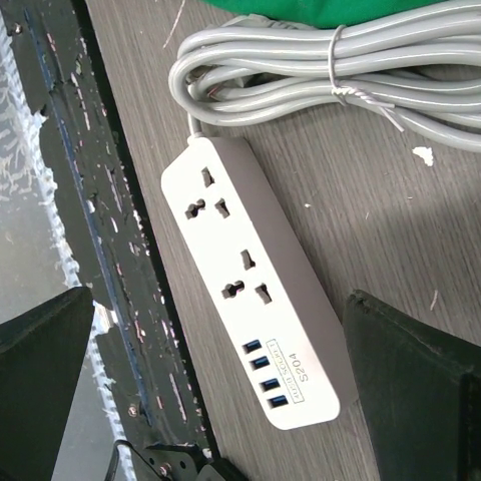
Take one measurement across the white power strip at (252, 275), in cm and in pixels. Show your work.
True span ≈ 5.7 cm
Edge pixels: (209, 296), (303, 252)
Span in the image = √((303 − 209)² + (296 − 252)²) = 104 px
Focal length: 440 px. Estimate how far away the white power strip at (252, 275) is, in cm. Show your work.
Depth = focal length × true span ÷ span in the image = 440 × 5.7 ÷ 104 = 24.1 cm
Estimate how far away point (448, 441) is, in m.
0.080
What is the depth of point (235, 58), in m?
0.197
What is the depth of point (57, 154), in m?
0.379
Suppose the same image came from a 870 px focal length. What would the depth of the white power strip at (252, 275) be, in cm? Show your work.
Depth = focal length × true span ÷ span in the image = 870 × 5.7 ÷ 104 = 47.7 cm
